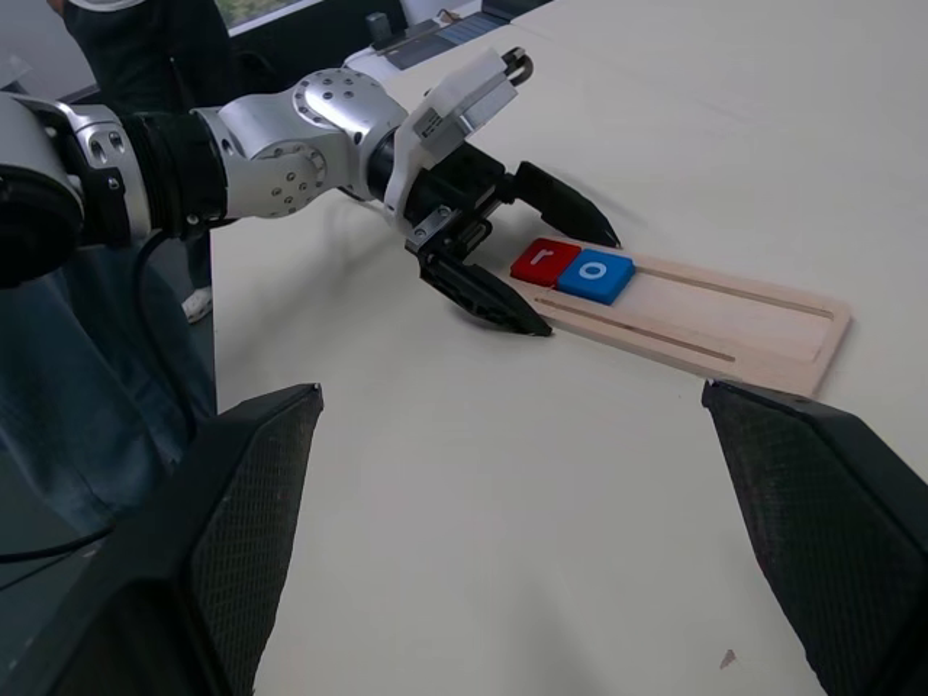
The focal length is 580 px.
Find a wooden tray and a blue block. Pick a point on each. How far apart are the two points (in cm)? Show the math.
Wooden tray: pixel (693, 319), depth ≈ 26.8 cm
Blue block: pixel (598, 276), depth ≈ 29.7 cm
Difference in the image plane ≈ 4.5 cm
Depth difference = 29.7 - 26.8 = 2.9 cm
Straight-line distance = √(difference in the image plane² + depth difference²) = √(4.5² + 2.9²) = 5.4 cm
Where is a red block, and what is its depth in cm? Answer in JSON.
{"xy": [545, 260], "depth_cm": 32.3}
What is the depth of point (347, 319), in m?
0.355
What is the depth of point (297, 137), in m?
0.316
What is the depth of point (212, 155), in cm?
30.6
